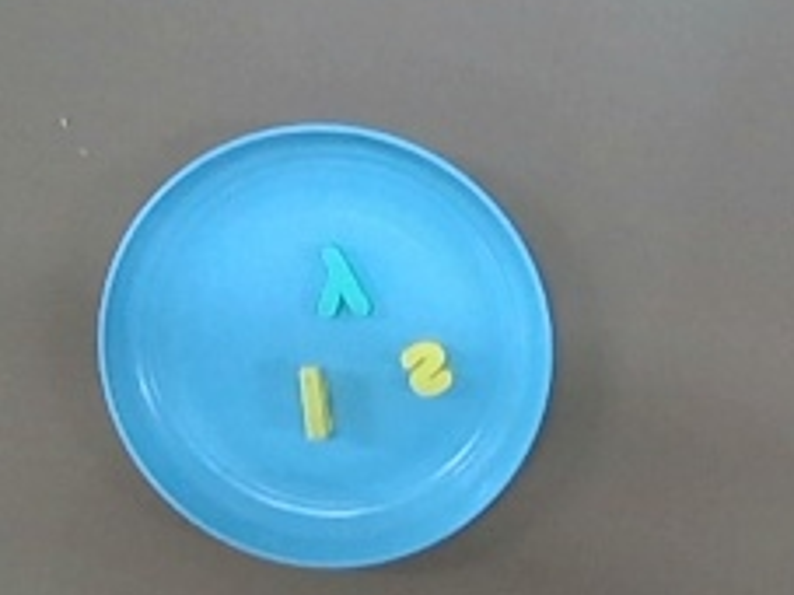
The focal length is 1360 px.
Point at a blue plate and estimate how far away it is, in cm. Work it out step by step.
Location: (225, 302)
Edges: (99, 346), (550, 346)
Size in pixels = 550 - 99 = 451 px
Physical size ≈ 19.8 cm
Depth = focal length × physical size / size in pixels = 1360 × 19.8 / 451 = 59.7 cm
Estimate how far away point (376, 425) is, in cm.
61.5
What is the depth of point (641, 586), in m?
0.63
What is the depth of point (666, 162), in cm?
59.4
